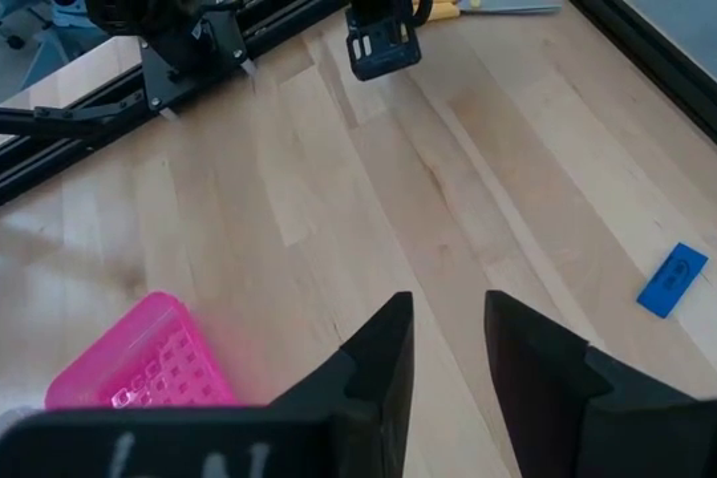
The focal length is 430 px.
[request] camera to the blue block at pixel (680, 270) distance pls
[reply] The blue block at pixel (680, 270) sits about 28.1 cm away.
[request] I need to line up with the blue block at pixel (680, 270). How far sideways?
[reply] From here, 16.8 cm right.
